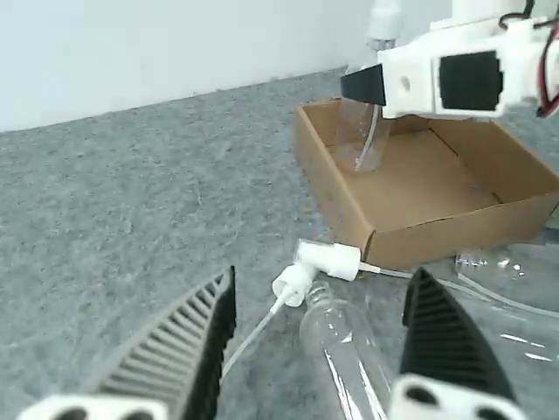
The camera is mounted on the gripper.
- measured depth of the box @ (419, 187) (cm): 32.8
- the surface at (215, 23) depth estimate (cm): 40.9
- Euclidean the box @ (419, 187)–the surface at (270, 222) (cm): 13.2
